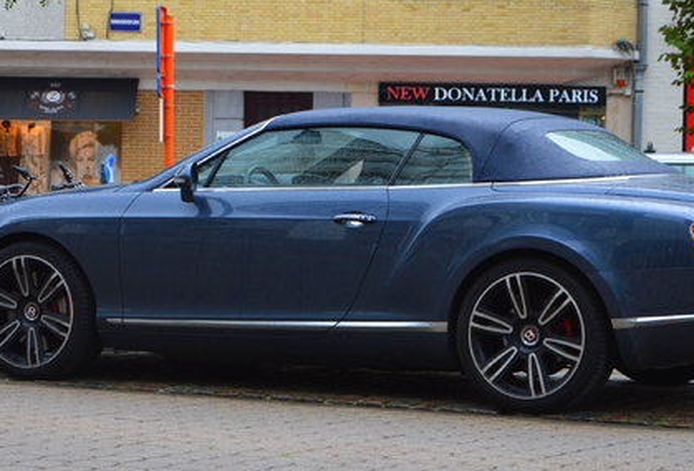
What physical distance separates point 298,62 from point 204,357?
18.3 metres

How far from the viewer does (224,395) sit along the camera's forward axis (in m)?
8.67

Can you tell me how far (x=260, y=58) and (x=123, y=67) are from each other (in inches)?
87.7

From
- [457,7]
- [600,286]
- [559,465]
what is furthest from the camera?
[457,7]

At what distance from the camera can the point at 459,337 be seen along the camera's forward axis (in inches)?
318

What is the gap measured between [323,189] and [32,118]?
1958 centimetres

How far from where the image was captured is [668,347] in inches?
305

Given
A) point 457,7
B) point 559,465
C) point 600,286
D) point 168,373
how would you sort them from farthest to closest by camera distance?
1. point 457,7
2. point 168,373
3. point 600,286
4. point 559,465

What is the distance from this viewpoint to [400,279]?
27.0ft

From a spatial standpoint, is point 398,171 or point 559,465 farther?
point 398,171

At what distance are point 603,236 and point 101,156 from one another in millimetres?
20411

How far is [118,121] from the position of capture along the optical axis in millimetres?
27437

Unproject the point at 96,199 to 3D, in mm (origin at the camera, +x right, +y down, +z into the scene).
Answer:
(-1309, -186, 9074)

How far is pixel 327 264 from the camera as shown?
8386 millimetres

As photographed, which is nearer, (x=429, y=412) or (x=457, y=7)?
(x=429, y=412)

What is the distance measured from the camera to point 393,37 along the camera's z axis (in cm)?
2661

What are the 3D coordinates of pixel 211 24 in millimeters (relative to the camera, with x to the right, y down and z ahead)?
(-2083, -3239, 26590)

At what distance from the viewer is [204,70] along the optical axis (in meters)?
27.1

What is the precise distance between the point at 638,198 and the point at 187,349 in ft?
8.09

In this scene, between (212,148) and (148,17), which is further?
(148,17)

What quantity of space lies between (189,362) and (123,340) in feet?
3.66

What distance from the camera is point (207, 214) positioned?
8.72 metres

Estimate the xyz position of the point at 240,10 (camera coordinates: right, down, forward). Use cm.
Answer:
(-162, -344, 2655)
